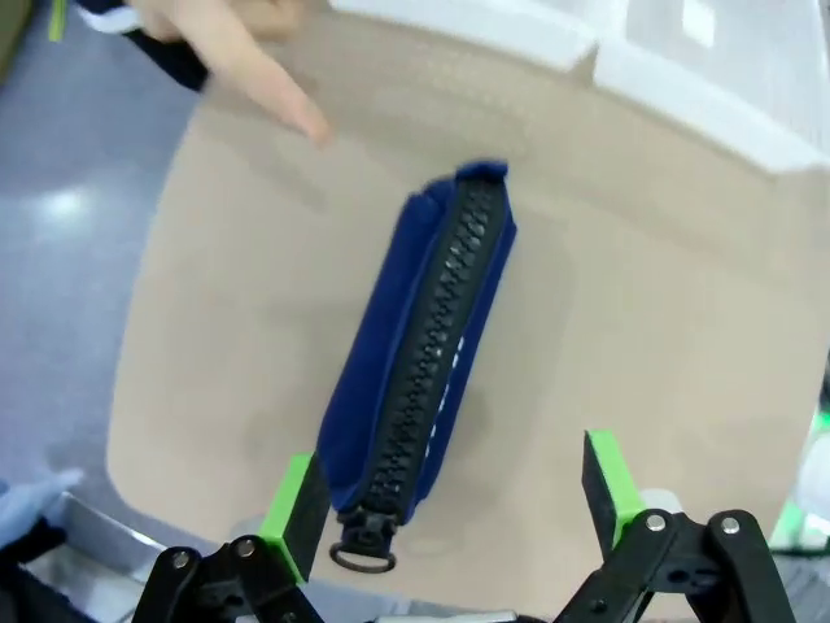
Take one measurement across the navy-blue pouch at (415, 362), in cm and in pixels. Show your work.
Physical size ≈ 7.8 cm
Opposite edges: (355, 342), (467, 379)
Size in pixels = sqrt((467 - 355)^2 + (379 - 342)^2) = 118 px
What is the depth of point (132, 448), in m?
0.306
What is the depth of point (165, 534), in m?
1.225
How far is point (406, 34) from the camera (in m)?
0.313
